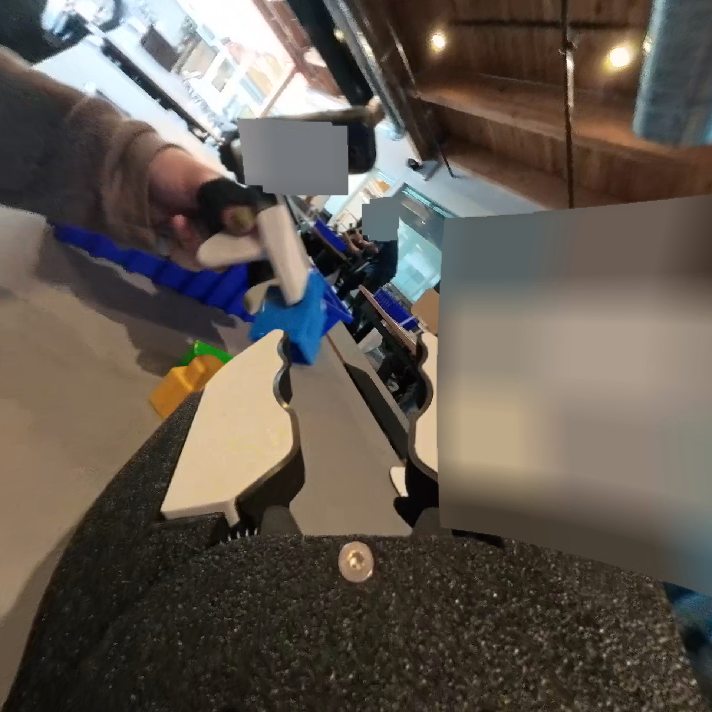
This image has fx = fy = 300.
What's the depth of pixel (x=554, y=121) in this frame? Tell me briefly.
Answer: Approximately 2.9 metres.
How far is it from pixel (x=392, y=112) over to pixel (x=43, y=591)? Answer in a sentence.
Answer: It's about 5.8 metres.
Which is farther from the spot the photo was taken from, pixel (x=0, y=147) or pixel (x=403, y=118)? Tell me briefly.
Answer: Pixel (x=403, y=118), I'd say.
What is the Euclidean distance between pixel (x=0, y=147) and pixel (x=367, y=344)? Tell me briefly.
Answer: About 2.9 metres apart.
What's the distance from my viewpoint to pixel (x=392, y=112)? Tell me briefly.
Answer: 4.5 metres, roughly.
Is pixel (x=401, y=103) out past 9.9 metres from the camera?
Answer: No
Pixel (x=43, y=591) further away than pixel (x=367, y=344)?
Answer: No
